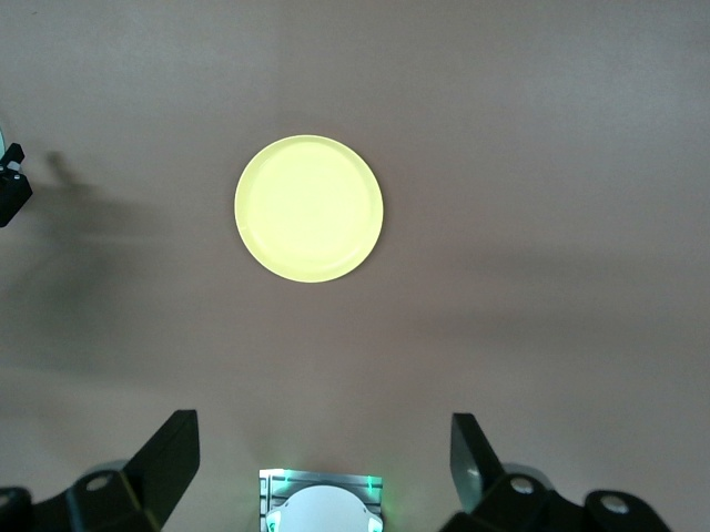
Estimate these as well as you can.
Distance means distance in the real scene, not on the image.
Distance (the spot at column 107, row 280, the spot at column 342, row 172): 356 mm.
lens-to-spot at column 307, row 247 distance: 563 mm.
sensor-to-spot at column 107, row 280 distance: 585 mm.
